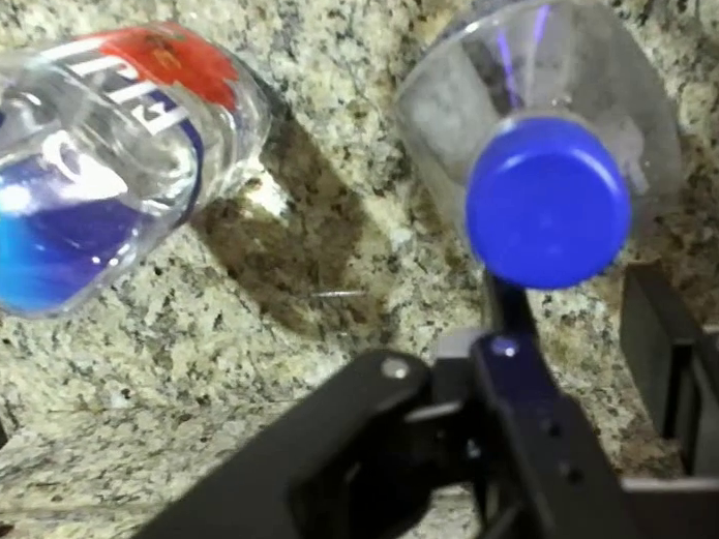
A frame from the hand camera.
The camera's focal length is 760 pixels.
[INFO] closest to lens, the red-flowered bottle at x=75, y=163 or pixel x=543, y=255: pixel x=543, y=255
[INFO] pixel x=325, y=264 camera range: 34.5 centimetres
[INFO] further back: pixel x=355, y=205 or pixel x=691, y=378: pixel x=355, y=205
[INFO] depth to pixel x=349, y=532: 11.5 centimetres
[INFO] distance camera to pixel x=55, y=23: 32.5 centimetres
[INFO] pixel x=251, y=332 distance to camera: 36.7 centimetres
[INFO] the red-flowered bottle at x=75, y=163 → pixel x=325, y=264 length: 15.6 centimetres
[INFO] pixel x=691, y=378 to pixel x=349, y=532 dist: 6.4 centimetres
